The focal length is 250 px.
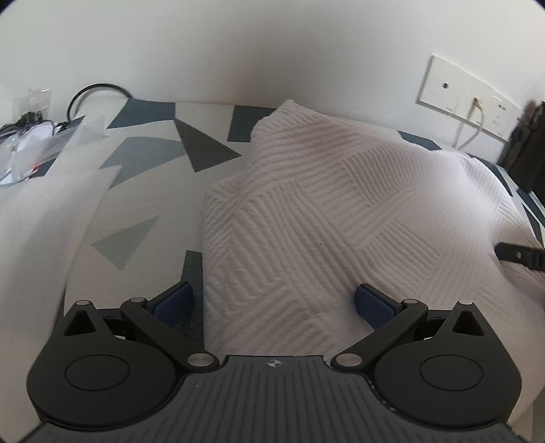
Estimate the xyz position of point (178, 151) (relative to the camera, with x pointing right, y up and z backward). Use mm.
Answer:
(-105, 83, -260)

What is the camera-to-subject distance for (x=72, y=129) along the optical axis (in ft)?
0.93

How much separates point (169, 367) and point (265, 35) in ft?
1.27

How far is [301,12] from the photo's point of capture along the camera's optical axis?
260 millimetres

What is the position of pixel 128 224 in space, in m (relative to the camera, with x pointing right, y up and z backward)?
(-0.120, 0.002, -0.186)

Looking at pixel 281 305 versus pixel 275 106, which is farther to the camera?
pixel 275 106

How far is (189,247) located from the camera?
0.18 meters

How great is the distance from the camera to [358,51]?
0.983 feet

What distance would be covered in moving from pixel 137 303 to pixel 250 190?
9.5cm

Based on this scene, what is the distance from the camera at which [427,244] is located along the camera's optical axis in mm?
180

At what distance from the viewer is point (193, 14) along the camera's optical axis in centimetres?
25.5

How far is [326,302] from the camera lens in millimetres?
134

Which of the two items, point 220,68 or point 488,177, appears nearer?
point 488,177

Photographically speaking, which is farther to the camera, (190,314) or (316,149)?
(316,149)

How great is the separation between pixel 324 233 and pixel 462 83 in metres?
0.43

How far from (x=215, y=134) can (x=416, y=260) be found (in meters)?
0.26

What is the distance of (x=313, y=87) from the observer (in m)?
0.35
